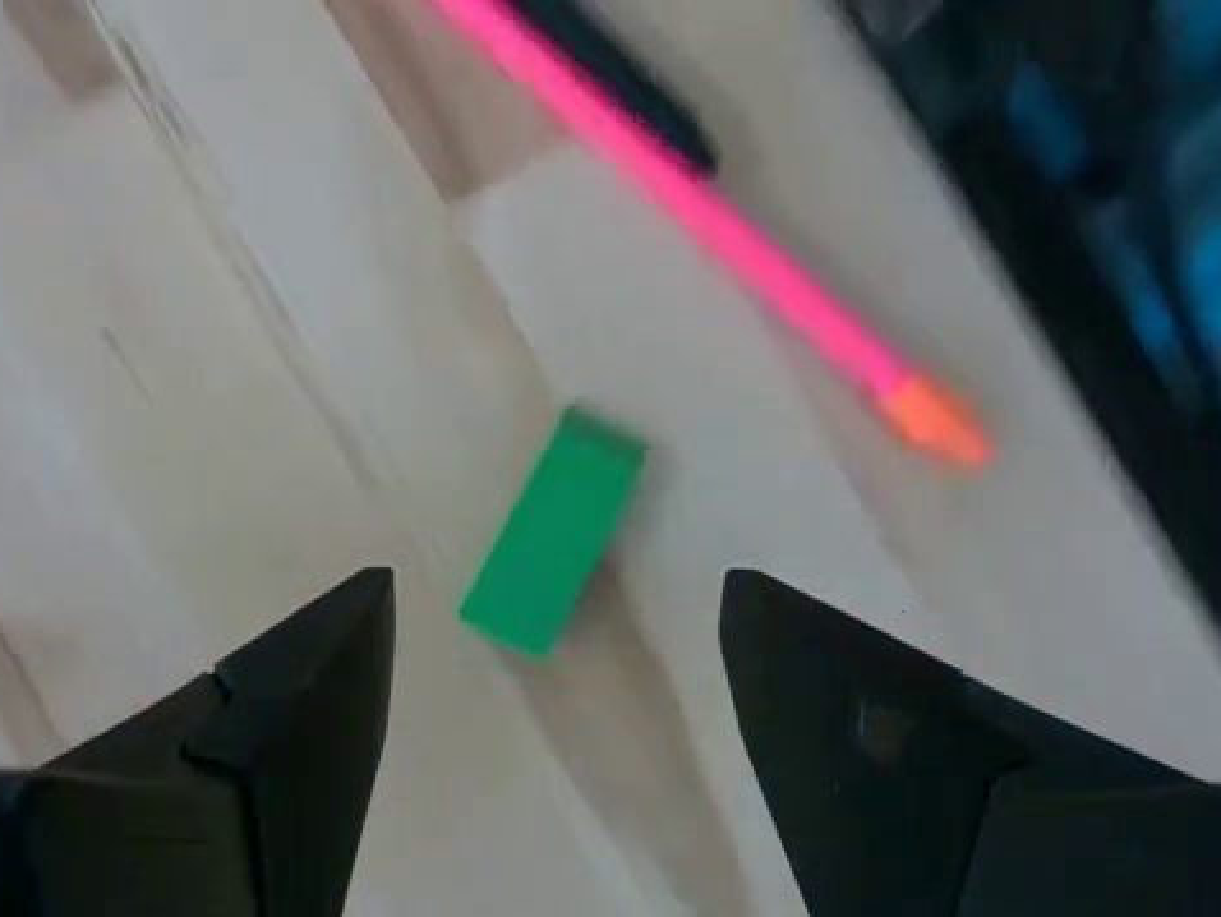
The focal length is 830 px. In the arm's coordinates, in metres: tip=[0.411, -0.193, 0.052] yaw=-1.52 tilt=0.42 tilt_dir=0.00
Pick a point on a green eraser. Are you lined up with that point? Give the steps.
Green eraser: pixel (553, 540)
Spot straight below the gripper: (543, 581)
Offset right in the image ~ 0.001 m
Offset up in the image ~ 0.008 m
Image right, in the arm's axes = (cos(yaw), sin(yaw)) = (cos(-1.52), sin(-1.52)) = (0.051, -0.999)
Image up, in the arm's axes = (-sin(yaw), cos(yaw)) = (0.999, 0.051)
Move = offset right * image right + offset up * image up = 0.001 * (0.051, -0.999) + 0.008 * (0.999, 0.051) = (0.008, -0.001) m
New position = tip + move = (0.411, -0.193) + (0.008, -0.001) = (0.419, -0.194) m
Length of the move = sqrt(0.008**2 + (-0.001)**2) = 0.008 m
Lined up (within 0.02 m)? 0.008 < 0.02, so yes
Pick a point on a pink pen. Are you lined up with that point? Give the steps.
Pink pen: pixel (915, 404)
Spot straight below the gripper: (543, 581)
Offset right in the image ~ 0.079 m
Offset up in the image ~ 0.036 m
Image right, in the arm's axes = (cos(yaw), sin(yaw)) = (cos(-1.52), sin(-1.52)) = (0.051, -0.999)
Image up, in the arm's axes = (-sin(yaw), cos(yaw)) = (0.999, 0.051)
Move = offset right * image right + offset up * image up = 0.079 * (0.051, -0.999) + 0.036 * (0.999, 0.051) = (0.040, -0.077) m
New position = tip + move = (0.411, -0.193) + (0.040, -0.077) = (0.451, -0.270) m
Length of the move = sqrt(0.040**2 + (-0.077)**2) = 0.087 m
Lined up (within 0.02 m)? 0.087 >= 0.02, so no
